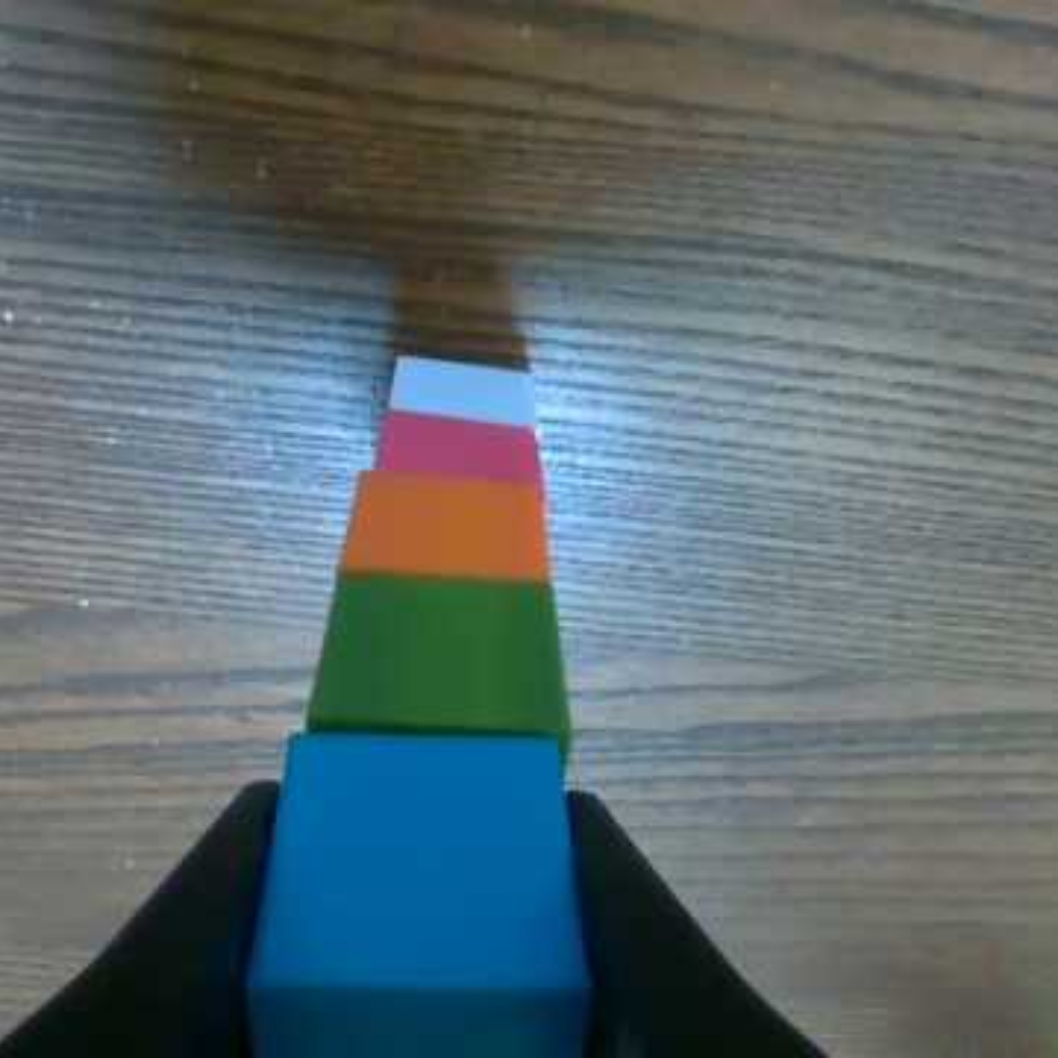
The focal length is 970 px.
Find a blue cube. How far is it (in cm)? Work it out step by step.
Pixel: (421, 956)
Edge pixels: (265, 896), (574, 896)
Apparent size = 574 - 265 = 309 px
Real size ≈ 2.4 cm
Depth = focal length · real size / apparent size = 970 · 2.4 / 309 = 7.5 cm
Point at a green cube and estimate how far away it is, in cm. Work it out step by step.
Pixel: (439, 659)
Edge pixels: (325, 645), (562, 670)
Apparent size = √((562 - 325)² + (670 - 645)²) = 238 px
Real size ≈ 2.5 cm
Depth = focal length · real size / apparent size = 970 · 2.5 / 238 = 10.2 cm
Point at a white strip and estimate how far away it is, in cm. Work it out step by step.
Pixel: (465, 392)
Edge pixels: (395, 382), (532, 400)
Apparent size = √((532 - 395)² + (400 - 382)²) = 138 px
Real size ≈ 2.4 cm
Depth = focal length · real size / apparent size = 970 · 2.4 / 138 = 16.9 cm
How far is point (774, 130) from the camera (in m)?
0.160
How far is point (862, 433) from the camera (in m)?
0.186
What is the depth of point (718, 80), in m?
0.156
